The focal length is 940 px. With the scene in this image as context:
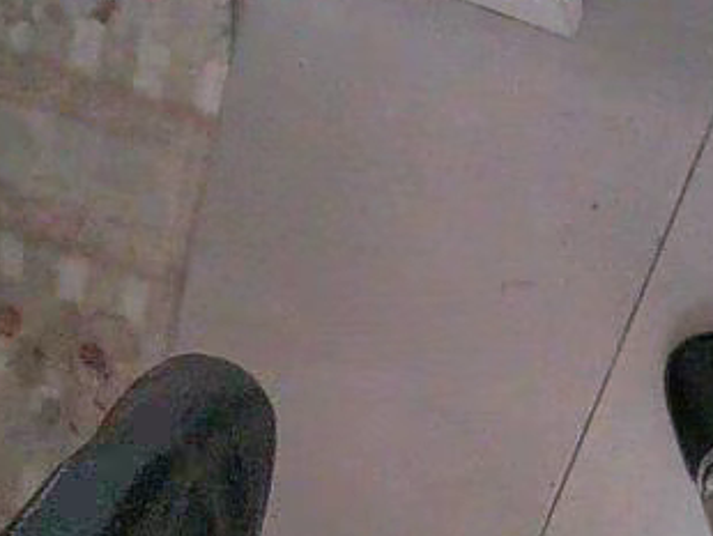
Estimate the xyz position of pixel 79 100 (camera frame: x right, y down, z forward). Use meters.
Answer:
(-0.198, -0.120, 0.742)

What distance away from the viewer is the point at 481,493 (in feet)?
2.19

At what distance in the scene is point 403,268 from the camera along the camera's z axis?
674 millimetres

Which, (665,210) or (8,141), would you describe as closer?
(665,210)

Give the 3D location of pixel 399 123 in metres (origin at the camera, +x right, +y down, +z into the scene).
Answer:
(0.031, -0.099, 0.668)

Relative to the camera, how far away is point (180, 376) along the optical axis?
9.8cm

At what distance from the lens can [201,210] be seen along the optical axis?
0.72m

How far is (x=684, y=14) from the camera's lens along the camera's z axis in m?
0.60

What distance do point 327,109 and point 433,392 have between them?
8.34 inches

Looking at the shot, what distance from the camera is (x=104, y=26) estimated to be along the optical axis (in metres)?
0.73

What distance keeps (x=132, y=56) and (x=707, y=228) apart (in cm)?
42.5

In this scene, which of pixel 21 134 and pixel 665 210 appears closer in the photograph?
pixel 665 210

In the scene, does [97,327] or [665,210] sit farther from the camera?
[97,327]

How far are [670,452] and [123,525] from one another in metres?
0.61

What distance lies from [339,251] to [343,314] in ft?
0.15

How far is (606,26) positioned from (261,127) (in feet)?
0.82

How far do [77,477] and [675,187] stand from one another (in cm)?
58.7

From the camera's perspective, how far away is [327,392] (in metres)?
0.70

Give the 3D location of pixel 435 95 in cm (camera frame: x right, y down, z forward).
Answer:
(5.6, -11.7, 65.8)

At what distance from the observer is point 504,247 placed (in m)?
0.65

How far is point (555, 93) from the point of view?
2.073 feet
